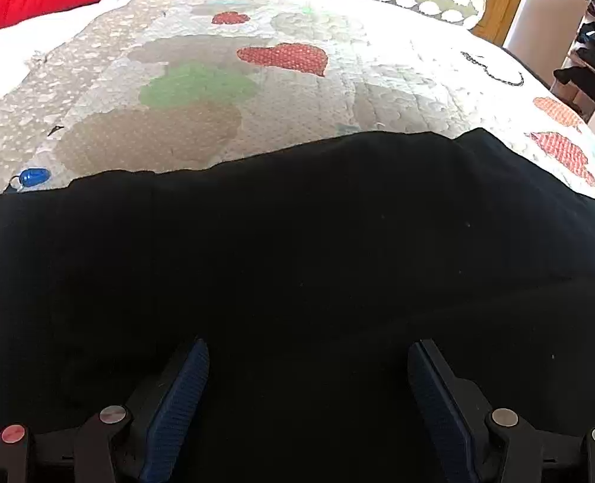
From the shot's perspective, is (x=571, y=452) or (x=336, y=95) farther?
(x=336, y=95)

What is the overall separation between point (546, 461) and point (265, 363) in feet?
0.29

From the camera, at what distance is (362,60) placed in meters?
0.35

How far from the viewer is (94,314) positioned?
106 millimetres

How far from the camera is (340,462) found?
0.10 m

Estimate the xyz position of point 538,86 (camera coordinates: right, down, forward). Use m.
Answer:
(0.368, -0.243, 0.438)

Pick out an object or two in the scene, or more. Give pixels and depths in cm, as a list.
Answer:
- tag (33,178): 17.3 cm
- quilted bed (205,106): 24.7 cm

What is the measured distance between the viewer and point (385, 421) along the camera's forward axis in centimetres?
10.9

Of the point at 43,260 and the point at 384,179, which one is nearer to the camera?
the point at 43,260

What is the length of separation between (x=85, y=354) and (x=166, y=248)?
4.8cm

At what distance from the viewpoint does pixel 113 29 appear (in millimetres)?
346

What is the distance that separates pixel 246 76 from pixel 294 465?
0.28 m

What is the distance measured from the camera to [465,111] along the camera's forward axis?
12.18 inches

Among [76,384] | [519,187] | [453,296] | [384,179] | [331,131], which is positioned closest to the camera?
[76,384]

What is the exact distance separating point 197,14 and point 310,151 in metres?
0.36

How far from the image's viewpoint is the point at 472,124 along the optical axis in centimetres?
29.4

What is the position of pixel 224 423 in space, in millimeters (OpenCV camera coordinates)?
(-23, 57, 103)

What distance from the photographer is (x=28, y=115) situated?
0.735ft
